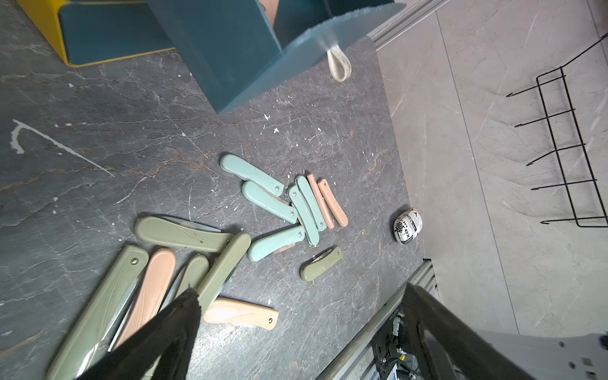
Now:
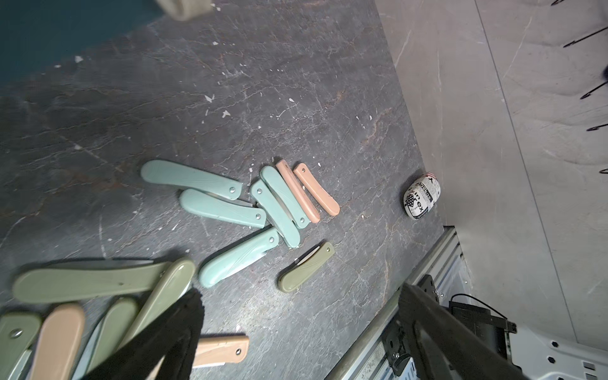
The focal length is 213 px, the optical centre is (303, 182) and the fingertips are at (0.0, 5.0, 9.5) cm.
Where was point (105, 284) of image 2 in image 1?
[192, 239]
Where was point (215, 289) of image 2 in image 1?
[257, 265]
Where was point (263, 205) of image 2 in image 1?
[296, 206]
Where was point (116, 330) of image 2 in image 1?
[194, 278]
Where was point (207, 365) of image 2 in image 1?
[247, 326]
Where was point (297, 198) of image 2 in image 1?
[320, 205]
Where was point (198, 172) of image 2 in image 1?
[256, 169]
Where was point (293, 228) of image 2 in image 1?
[314, 229]
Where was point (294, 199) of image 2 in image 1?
[317, 206]
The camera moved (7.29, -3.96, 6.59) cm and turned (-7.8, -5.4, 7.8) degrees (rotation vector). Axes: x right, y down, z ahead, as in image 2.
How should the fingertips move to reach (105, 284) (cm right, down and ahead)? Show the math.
In image 1: (192, 239)
Lens distortion: small
With the camera's turn undone = (192, 239) rotated by (7.8, 5.4, -7.8) degrees = (225, 219)
Shift in x = 225 - 105 = 120 px
Pixels from centre = 225 - 303 = -78 px
Depth = (focal length * move right - pixels from centre * move ahead) / shift = (213 * 7.29 - (-78) * 6.59) / 120 = (1552.77 - (-514.02)) / 120 = 2066.79 / 120 = 17.2 cm
Right of the camera: about -16.0 cm
Down from the camera: about 7.8 cm
Offset = (right, down, depth) - fingertips = (-16.0, 7.8, 17.2) - (0.0, 5.0, 9.5) = (-16.0, 2.8, 7.7) cm
Is that point where the fingertips would close? no
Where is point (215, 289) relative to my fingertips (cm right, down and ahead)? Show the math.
In image 1: (257, 265)
Lens distortion: small
With the camera's turn undone = (257, 265) rotated by (7.8, 5.4, -7.8) degrees = (288, 236)
Shift in x = 288 - 215 = 73 px
Pixels from centre = 288 - 303 = -15 px
Depth = (focal length * move right - pixels from centre * move ahead) / shift = (213 * 7.29 - (-15) * 6.59) / 73 = (1552.77 - (-98.85)) / 73 = 1651.62 / 73 = 22.6 cm
Right of the camera: about -9.3 cm
Down from the camera: about 10.7 cm
Offset = (right, down, depth) - fingertips = (-9.3, 10.7, 22.6) - (0.0, 5.0, 9.5) = (-9.3, 5.7, 13.1) cm
Is that point where the fingertips would close? no
